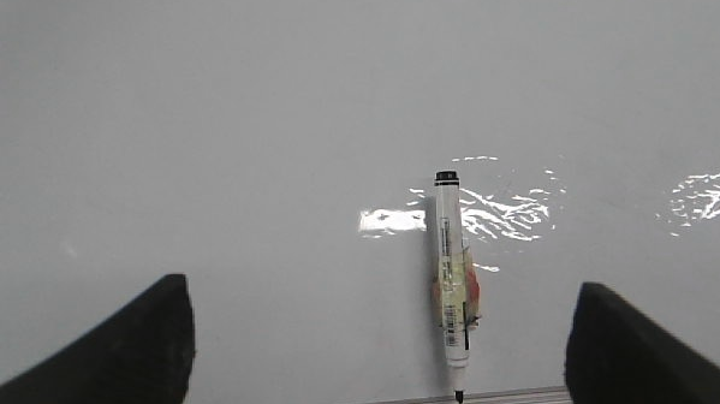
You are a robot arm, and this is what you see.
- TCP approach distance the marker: 20.8 centimeters
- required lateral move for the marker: Right
